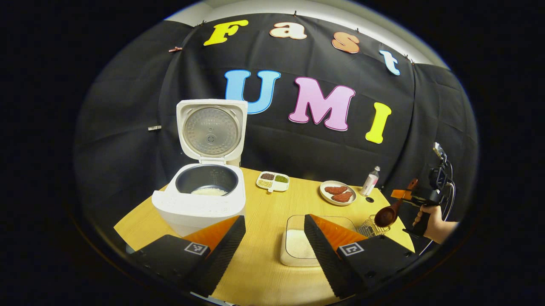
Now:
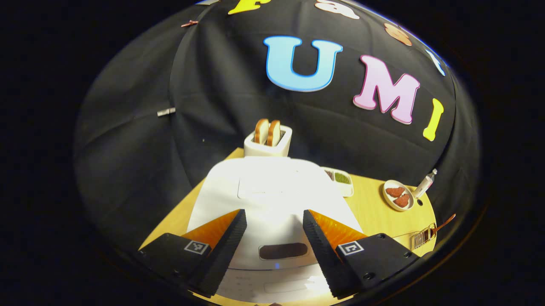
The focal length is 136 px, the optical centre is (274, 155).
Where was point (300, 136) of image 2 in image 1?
[251, 150]
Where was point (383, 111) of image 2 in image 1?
[316, 123]
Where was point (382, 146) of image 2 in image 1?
[322, 152]
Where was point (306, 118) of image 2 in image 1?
[252, 134]
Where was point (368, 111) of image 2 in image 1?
[303, 124]
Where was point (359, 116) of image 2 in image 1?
[295, 130]
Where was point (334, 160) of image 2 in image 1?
[281, 166]
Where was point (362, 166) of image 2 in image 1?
[306, 171]
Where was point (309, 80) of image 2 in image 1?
[254, 105]
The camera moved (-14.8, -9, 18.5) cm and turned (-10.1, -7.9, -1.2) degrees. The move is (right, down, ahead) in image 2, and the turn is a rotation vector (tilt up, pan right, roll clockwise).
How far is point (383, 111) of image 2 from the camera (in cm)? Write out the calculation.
Same point in image 1: (316, 123)
Lens distortion: too large to triangulate
Depth: about 41.8 cm
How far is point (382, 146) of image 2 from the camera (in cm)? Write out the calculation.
Same point in image 1: (322, 152)
Lens distortion: too large to triangulate
Depth: about 50.1 cm
